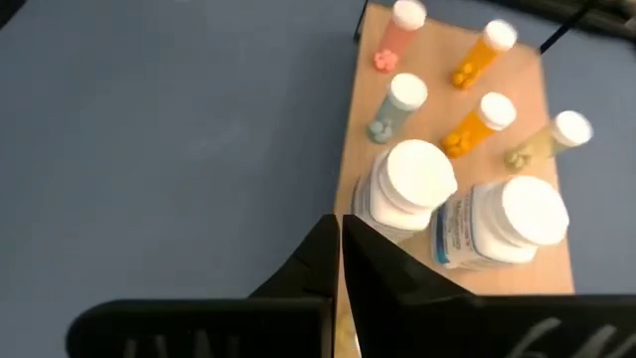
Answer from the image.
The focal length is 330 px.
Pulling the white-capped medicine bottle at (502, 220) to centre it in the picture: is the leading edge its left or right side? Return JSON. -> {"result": "left"}
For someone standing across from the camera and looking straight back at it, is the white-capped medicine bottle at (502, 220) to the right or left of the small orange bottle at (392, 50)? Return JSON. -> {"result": "left"}
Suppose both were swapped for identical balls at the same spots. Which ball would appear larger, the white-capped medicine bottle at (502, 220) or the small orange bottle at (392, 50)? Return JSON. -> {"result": "the white-capped medicine bottle"}
